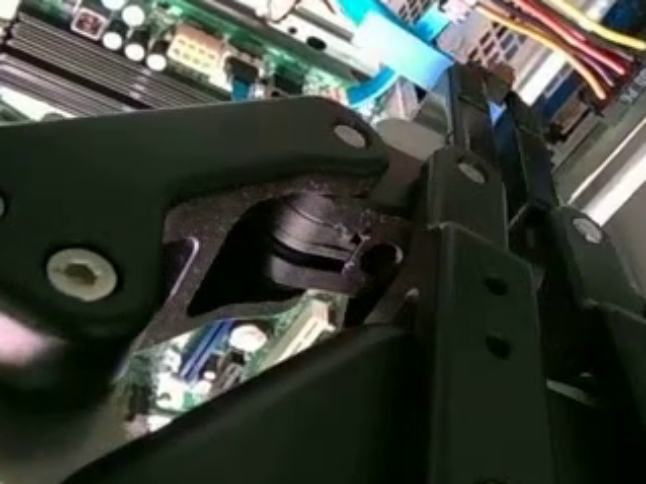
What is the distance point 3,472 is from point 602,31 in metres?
0.151

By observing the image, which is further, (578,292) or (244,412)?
(578,292)

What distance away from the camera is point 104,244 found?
77mm

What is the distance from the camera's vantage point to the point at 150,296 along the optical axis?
0.246ft

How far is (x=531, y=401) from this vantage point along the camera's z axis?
0.257 feet

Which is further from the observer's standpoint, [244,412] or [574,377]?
[574,377]

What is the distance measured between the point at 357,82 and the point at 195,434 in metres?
0.289

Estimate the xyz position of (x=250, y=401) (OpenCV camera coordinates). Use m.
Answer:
(-0.006, 0.014, 0.076)

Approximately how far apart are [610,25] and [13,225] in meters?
0.154

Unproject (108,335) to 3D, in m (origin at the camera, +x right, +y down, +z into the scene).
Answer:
(-0.018, 0.008, 0.071)

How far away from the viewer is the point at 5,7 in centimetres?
16.5

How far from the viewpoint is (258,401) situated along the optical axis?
7.6 centimetres

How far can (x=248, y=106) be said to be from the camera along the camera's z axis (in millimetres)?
108

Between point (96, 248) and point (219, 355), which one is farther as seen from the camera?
point (219, 355)

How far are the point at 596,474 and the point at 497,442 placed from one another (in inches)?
0.73

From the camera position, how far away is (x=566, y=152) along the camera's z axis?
0.664 ft

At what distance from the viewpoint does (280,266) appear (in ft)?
0.365

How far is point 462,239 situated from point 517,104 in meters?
0.065

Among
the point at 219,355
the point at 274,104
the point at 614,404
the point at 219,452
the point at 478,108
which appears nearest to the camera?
the point at 219,452

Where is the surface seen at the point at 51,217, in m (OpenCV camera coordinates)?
(-0.025, -0.002, 0.078)

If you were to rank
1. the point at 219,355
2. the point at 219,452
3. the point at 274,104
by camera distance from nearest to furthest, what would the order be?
the point at 219,452 < the point at 274,104 < the point at 219,355

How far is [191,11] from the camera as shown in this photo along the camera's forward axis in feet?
1.049
